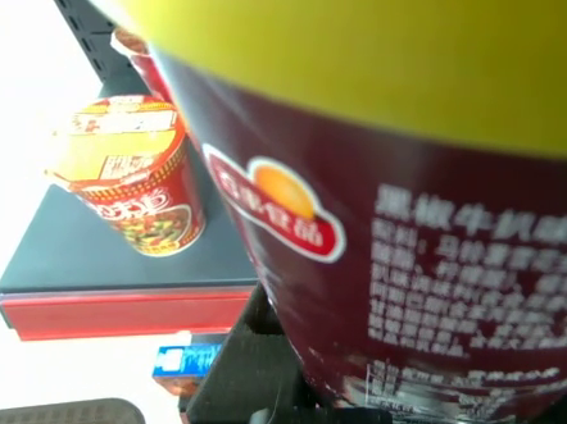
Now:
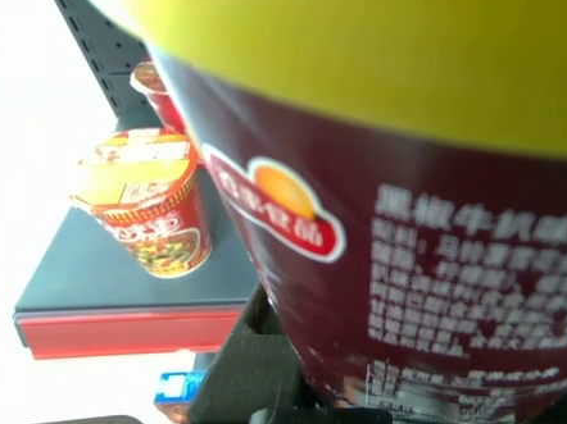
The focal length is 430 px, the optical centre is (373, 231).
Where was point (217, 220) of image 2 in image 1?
[209, 196]
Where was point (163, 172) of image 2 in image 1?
[147, 144]
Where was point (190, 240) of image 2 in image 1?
[180, 217]
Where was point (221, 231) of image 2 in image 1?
[213, 207]
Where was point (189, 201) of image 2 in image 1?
[177, 176]
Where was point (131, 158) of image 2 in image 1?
[112, 128]
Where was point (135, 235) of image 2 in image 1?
[119, 212]
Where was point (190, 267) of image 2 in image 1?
[182, 245]
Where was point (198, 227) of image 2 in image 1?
[188, 203]
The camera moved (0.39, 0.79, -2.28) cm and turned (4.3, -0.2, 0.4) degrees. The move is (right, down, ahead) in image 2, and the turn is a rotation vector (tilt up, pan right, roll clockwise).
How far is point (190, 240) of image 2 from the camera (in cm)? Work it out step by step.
Same point in image 1: (180, 217)
Lens distortion: small
Without the rotation = (180, 217) rotated by (-4.3, 0.2, -0.4) degrees = (182, 251)
Parallax in y = 251 - 240 = 11 px
Pixels from centre = 251 - 231 = 20 px
Depth = (focal length × move down - pixels from centre × move ahead) / parallax = (430 × 0.79 - 20 × (-2.28)) / 11 = (339.7 - (-45.6)) / 11 = 385.3 / 11 = 35.0 cm
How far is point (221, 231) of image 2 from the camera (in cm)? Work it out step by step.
Same point in image 1: (213, 207)
Lens distortion: small
Without the rotation = (213, 207) rotated by (-4.3, 0.2, -0.4) degrees = (215, 240)
Parallax in y = 240 - 231 = 9 px, too small to triangulate
Estimated depth ≈ 40.0 cm
